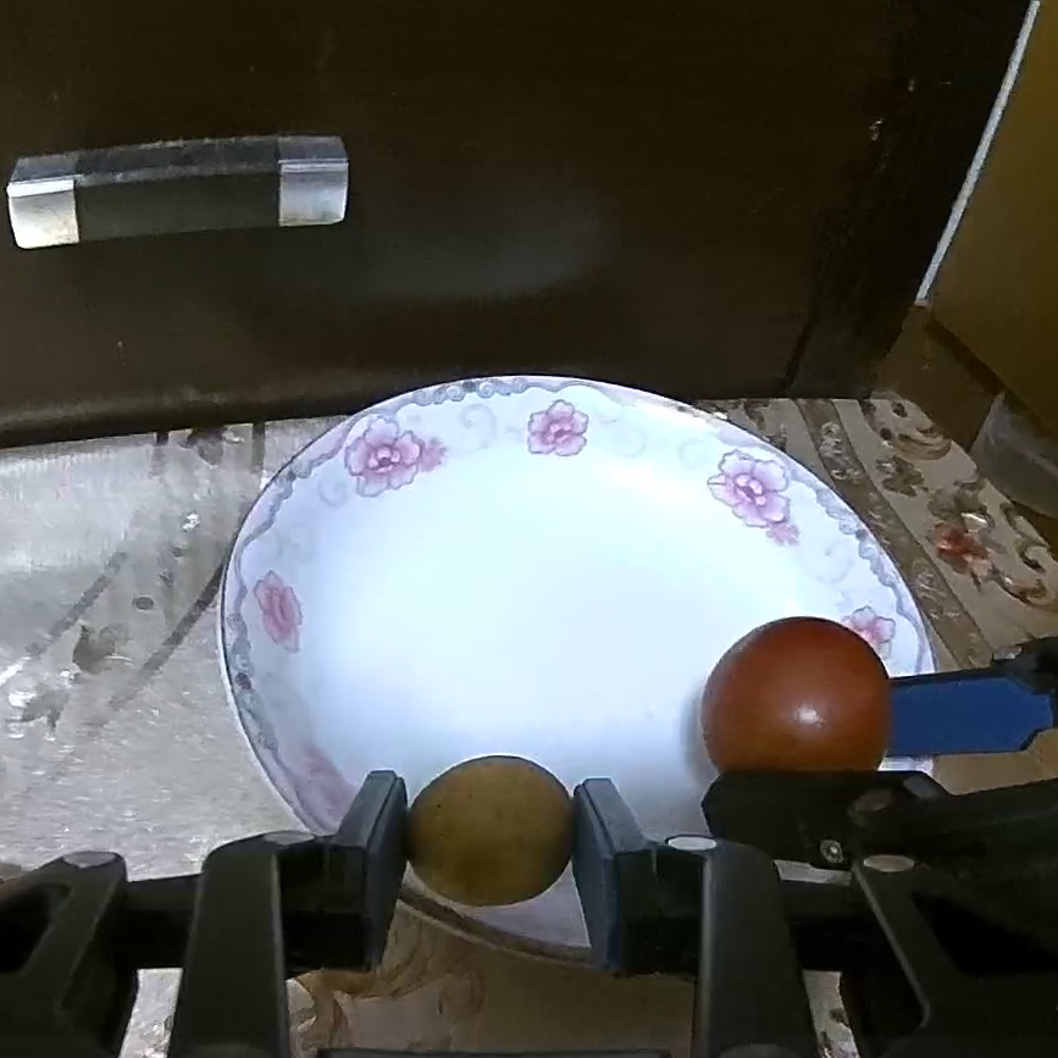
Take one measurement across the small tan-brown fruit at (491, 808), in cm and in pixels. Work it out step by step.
True size ≈ 2.5 cm
Edges: (491, 755), (491, 907)
Size in pixels = 907 - 755 = 152 px
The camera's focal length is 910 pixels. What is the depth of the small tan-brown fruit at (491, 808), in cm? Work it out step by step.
Distance from the camera = focal length · true size / size in pixels = 910 · 2.5 / 152 = 15.0 cm
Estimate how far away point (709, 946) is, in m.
0.081
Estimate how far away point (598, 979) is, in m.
0.186
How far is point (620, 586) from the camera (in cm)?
25.6
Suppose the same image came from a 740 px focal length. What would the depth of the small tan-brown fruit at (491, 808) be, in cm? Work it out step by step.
Distance from the camera = focal length · true size / size in pixels = 740 · 2.5 / 152 = 12.2 cm
